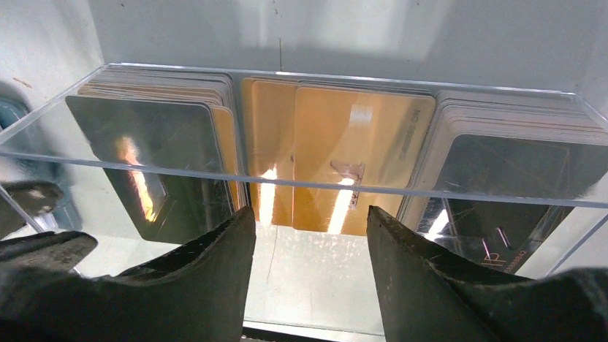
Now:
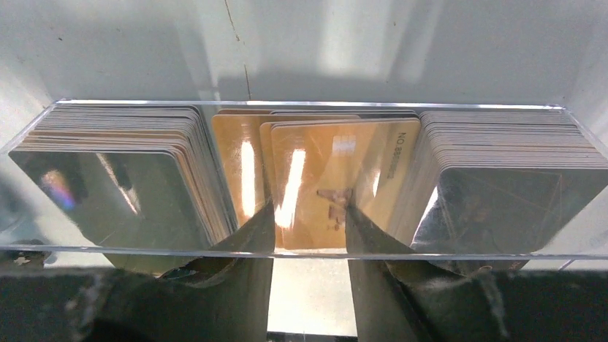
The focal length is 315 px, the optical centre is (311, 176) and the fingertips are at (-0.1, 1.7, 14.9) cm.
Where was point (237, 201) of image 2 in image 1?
[255, 168]
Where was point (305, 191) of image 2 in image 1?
[320, 160]
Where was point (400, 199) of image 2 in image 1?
[413, 176]
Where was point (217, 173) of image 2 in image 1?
[241, 140]
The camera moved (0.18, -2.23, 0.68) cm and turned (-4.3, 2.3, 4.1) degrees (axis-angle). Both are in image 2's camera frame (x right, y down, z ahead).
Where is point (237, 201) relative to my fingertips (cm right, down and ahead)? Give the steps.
Match in image 1: (255, 168)
Lens distortion: small
With the camera's turn undone = (255, 168) rotated by (4.3, -2.3, -4.1) degrees = (240, 149)
Shift in y = 149 − 201 = -52 px
Pixels from centre = 149 − 176 = -27 px
Depth = (focal length × move down − pixels from centre × move ahead) / shift = (315 × (-2.23) − (-27) × 0.68) / (-52) = (-702.45 − (-18.36)) / (-52) = -684.09 / (-52) = 13.2 cm
Right of the camera = (x − centre x) × depth / focal length = (237 − 311) × 13.2 / 315 = -3.1 cm
Down from the camera = (y − centre y) × depth / focal length = (201 − 176) × 13.2 / 315 = 1.0 cm
Offset = (right, down, depth) − fingertips = (-3.1, 1.0, 13.2) − (-0.1, 1.7, 14.9) = (-3.0, -0.7, -1.7) cm
Is that point where the fingertips would close? maybe
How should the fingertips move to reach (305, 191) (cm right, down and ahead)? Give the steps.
Match in image 1: (320, 160)
Lens distortion: small
With the camera's turn undone = (320, 160) rotated by (4.3, -2.3, -4.1) degrees = (305, 136)
Shift in y = 136 − 191 = -55 px
Pixels from centre = 136 − 176 = -40 px
Depth = (focal length × move down − pixels from centre × move ahead) / shift = (315 × (-2.23) − (-40) × 0.68) / (-55) = (-702.45 − (-27.2)) / (-55) = -675.25 / (-55) = 12.3 cm
Right of the camera = (x − centre x) × depth / focal length = (305 − 311) × 12.3 / 315 = -0.2 cm
Down from the camera = (y − centre y) × depth / focal length = (191 − 176) × 12.3 / 315 = 0.6 cm
Offset = (right, down, depth) − fingertips = (-0.2, 0.6, 12.3) − (-0.1, 1.7, 14.9) = (-0.1, -1.1, -2.6) cm
Is that point where the fingertips would close? no
